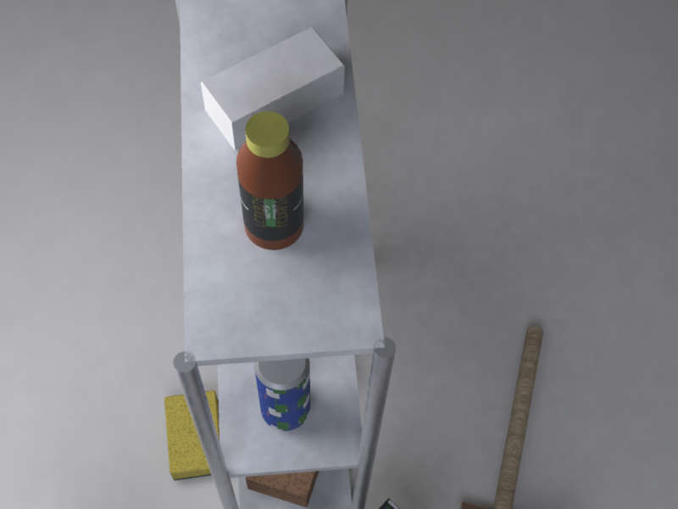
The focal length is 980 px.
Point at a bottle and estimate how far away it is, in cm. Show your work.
Location: (270, 182)
Edge pixels: (238, 181), (303, 179)
Apparent size = √((303 − 238)² + (181 − 179)²) = 65 px
Real size ≈ 4.6 cm
Distance = focal length × real size / apparent size = 980 × 4.6 / 65 = 69.4 cm
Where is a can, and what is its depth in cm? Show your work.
Location: (284, 392)
Edge pixels: (259, 397), (309, 393)
Apparent size = √((309 − 259)² + (397 − 393)²) = 50 px
Real size ≈ 5.0 cm
Distance = focal length × real size / apparent size = 980 × 5.0 / 50 = 98.0 cm
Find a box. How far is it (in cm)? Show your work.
Location: (274, 84)
Edge pixels: (212, 119), (335, 54)
Apparent size = √((335 − 212)² + (119 − 54)²) = 139 px
Real size ≈ 11.6 cm
Distance = focal length × real size / apparent size = 980 × 11.6 / 139 = 81.8 cm
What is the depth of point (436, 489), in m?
1.348
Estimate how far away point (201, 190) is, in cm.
80.3
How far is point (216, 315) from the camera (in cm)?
75.2
